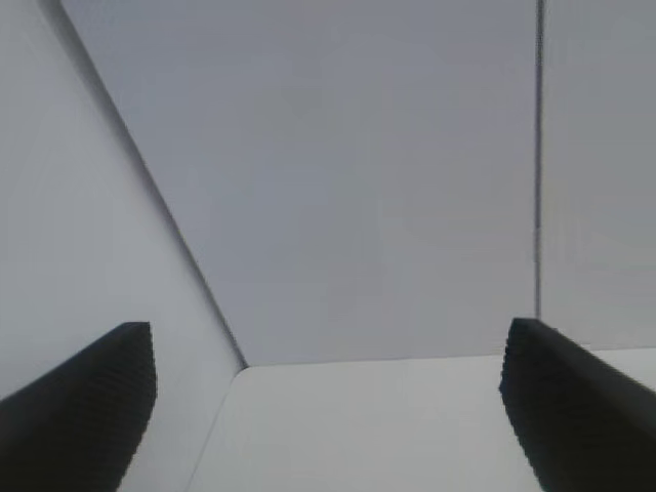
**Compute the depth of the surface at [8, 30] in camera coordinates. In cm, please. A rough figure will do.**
Maybe 44 centimetres.

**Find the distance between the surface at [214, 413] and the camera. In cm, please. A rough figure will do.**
About 69 centimetres from the camera.

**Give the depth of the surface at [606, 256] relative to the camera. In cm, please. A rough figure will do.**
Roughly 56 centimetres from the viewpoint.

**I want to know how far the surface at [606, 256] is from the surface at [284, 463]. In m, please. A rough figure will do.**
0.42 metres or so.

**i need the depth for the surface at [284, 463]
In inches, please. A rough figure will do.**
The camera is 24 inches from the surface at [284, 463].

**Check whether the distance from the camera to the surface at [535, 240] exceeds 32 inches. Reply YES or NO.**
NO

